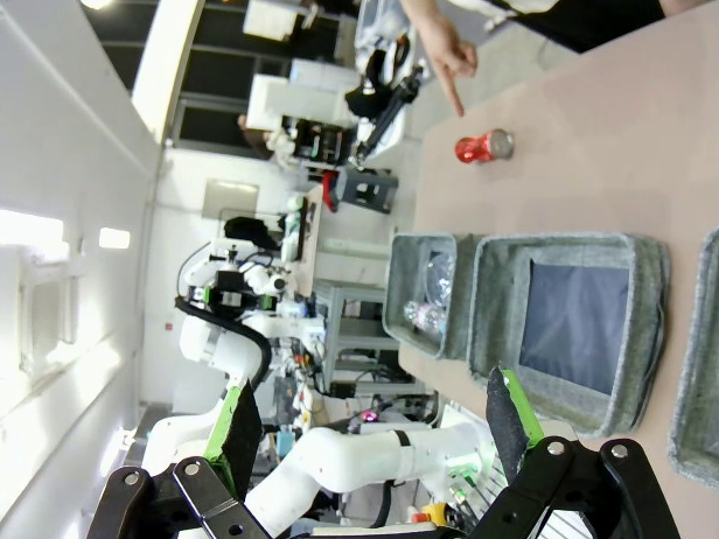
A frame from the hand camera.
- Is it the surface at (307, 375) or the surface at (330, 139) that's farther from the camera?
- The surface at (330, 139)
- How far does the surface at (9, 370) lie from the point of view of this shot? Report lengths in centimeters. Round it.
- 184 cm
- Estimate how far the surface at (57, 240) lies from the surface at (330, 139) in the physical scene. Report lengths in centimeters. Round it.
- 310 cm
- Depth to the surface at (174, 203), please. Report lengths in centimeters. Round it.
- 530 cm
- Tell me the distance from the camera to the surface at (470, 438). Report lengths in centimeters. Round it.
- 92 cm
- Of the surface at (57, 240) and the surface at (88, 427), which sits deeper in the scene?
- The surface at (88, 427)
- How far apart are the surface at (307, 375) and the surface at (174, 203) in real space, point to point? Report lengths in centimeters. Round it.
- 396 cm
